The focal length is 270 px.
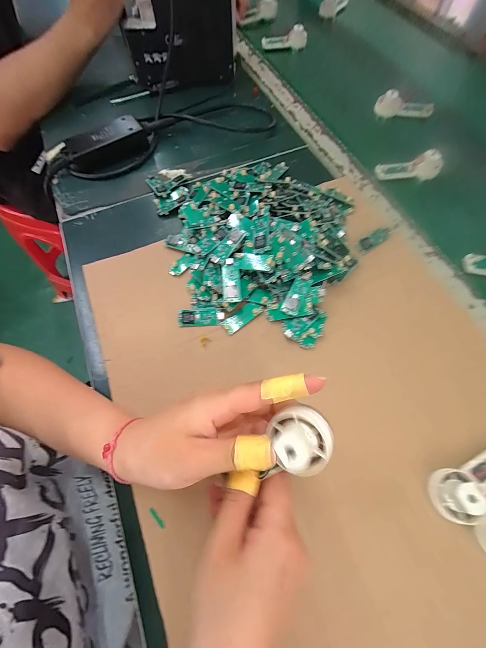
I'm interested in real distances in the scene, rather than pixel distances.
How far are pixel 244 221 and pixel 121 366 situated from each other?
217 millimetres

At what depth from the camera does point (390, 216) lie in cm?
38.2

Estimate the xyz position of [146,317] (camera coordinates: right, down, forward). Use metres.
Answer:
(-0.112, -0.007, 0.319)

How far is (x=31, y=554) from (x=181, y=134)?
1.759 feet

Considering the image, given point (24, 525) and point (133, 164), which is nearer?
point (24, 525)

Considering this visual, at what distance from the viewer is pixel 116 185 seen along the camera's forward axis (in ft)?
1.344

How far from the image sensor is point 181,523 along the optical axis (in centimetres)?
23.7

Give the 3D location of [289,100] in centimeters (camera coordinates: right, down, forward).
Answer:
(8.4, -40.2, 49.3)

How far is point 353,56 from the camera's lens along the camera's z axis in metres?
0.783

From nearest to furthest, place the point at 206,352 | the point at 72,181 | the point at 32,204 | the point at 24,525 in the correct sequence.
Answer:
the point at 24,525 → the point at 206,352 → the point at 72,181 → the point at 32,204

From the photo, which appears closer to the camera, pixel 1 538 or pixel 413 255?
pixel 1 538

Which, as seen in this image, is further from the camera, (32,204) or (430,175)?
(32,204)

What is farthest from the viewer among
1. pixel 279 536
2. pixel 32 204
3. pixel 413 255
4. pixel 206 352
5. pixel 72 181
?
pixel 32 204

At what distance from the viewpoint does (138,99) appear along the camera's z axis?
19.18 inches

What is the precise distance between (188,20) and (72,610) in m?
0.680

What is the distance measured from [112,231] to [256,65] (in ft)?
1.508

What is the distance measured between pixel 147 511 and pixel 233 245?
27.4 cm

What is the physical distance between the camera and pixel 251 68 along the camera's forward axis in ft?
1.773

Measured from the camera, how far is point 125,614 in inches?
9.63

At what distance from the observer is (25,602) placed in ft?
0.525

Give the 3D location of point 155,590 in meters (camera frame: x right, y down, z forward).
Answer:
(-0.069, 0.209, 0.215)

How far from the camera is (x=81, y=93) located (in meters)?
0.480

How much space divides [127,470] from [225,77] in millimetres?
633
